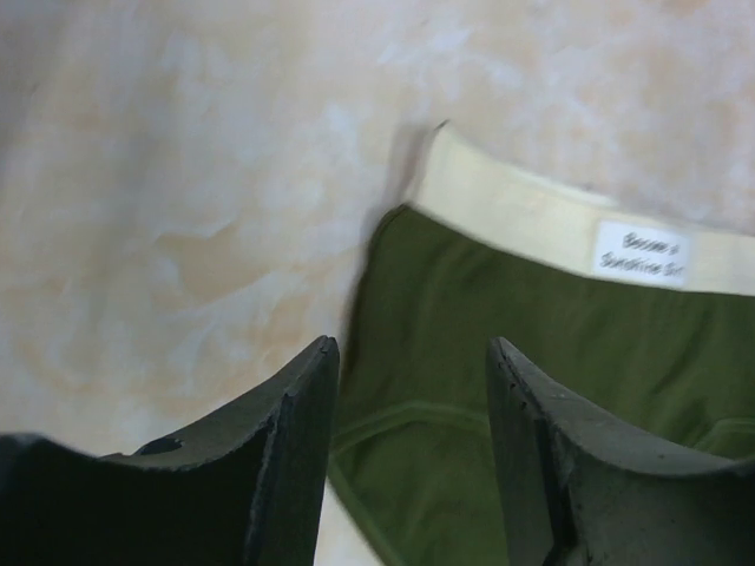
1. Which way should I slide the crop box to centre the cream waistband at <557, 224>, right or left?
a: left
b: right
b: right
2. Was the camera aimed too far left to have the cream waistband at <557, 224> centred?
a: no
b: yes
b: yes
